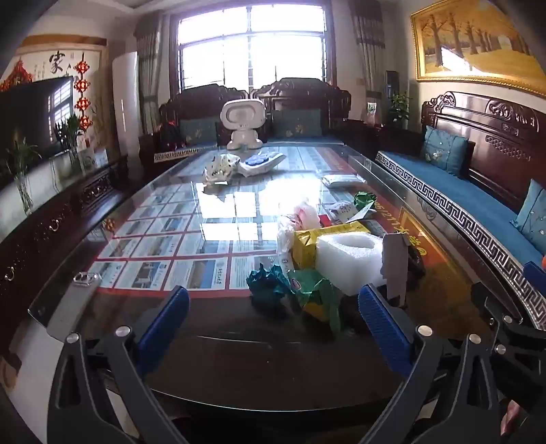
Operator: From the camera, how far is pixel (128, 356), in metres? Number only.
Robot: 0.05
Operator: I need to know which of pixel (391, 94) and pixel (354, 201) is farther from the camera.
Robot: pixel (391, 94)
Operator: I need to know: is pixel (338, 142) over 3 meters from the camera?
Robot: no
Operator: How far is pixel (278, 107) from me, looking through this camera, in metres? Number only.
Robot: 1.99
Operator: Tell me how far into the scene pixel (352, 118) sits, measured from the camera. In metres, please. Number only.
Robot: 2.03
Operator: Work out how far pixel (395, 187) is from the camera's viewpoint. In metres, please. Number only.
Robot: 0.60
